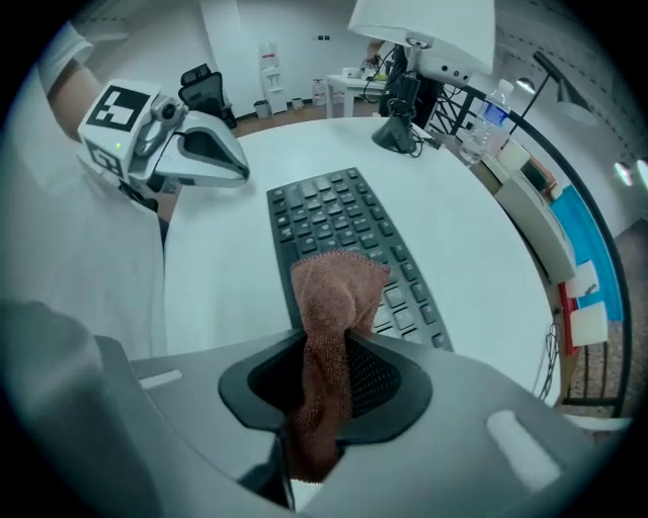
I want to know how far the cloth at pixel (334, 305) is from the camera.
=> 10.2 cm
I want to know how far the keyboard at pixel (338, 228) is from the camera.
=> 14.9 cm
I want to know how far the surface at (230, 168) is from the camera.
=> 14.2 cm
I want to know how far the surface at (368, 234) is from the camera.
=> 14.4 cm
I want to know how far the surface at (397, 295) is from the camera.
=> 12.0 cm
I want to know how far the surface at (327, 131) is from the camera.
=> 28.4 cm
